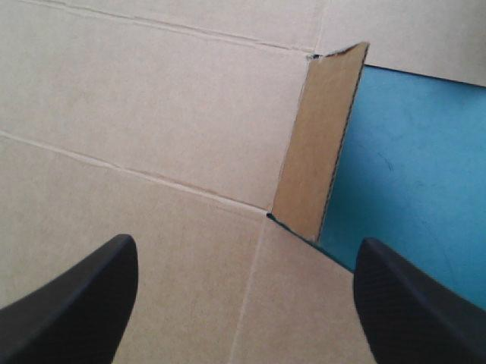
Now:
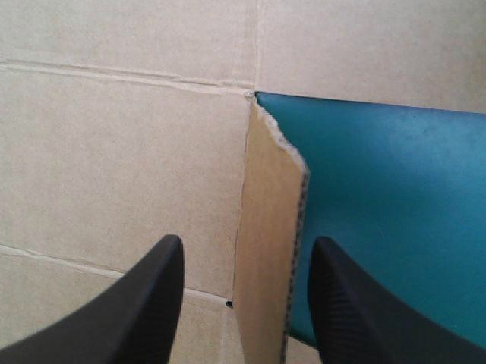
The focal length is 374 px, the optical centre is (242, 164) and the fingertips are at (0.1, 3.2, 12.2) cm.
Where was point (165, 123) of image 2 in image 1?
[243, 73]
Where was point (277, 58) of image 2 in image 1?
[333, 33]
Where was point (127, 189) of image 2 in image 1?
[204, 120]
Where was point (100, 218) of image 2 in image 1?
[179, 141]
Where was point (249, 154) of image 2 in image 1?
[305, 94]
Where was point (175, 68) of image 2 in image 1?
[259, 34]
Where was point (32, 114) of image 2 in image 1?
[143, 57]
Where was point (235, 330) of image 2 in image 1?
[269, 237]
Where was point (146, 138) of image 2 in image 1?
[227, 82]
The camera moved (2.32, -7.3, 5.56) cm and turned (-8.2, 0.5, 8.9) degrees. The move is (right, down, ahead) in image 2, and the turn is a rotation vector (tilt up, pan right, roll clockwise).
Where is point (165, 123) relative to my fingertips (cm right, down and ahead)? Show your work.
Same point in image 1: (243, 73)
Lens distortion: small
Corrected for the turn = (243, 73) rotated by (8.2, -0.5, -8.9) degrees = (221, 15)
Shift in y = 15 − 123 = -108 px
Pixels from centre = 15 − 164 = -149 px
Depth = (focal length × move down − pixels from centre × move ahead) / shift = (374 × (-7.3) − (-149) × 5.56) / (-108) = (-2730.2 − (-828.44)) / (-108) = -1901.76 / (-108) = 17.6 cm
Right of the camera = (x − centre x) × depth / focal length = (165 − 242) × 17.6 / 374 = -3.6 cm
Down from the camera = (y − centre y) × depth / focal length = (123 − 164) × 17.6 / 374 = -1.9 cm
From the fingertips = (right, down, depth) − fingertips = (-3.6, -1.9, 17.6) − (0.1, 3.2, 12.2) = (-3.7, -5.1, 5.4) cm
Between the fingers? no
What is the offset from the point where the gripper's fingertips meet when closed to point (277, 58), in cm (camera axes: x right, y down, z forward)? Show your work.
Same point in image 1: (333, 33)
Lens distortion: small
Corrected for the turn = (333, 33) rotated by (8.2, -0.5, -8.9) degrees = (308, -44)
Shift in y = -44 − 58 = -102 px
Pixels from centre = -44 − 164 = -208 px
Depth = (focal length × move down − pixels from centre × move ahead) / shift = (374 × (-7.3) − (-208) × 5.56) / (-102) = (-2730.2 − (-1156.48)) / (-102) = -1573.72 / (-102) = 15.4 cm
Right of the camera = (x − centre x) × depth / focal length = (277 − 242) × 15.4 / 374 = 1.4 cm
Down from the camera = (y − centre y) × depth / focal length = (58 − 164) × 15.4 / 374 = -4.4 cm
From the fingertips = (right, down, depth) − fingertips = (1.4, -4.4, 15.4) − (0.1, 3.2, 12.2) = (1.3, -7.6, 3.2) cm
Between the fingers? no
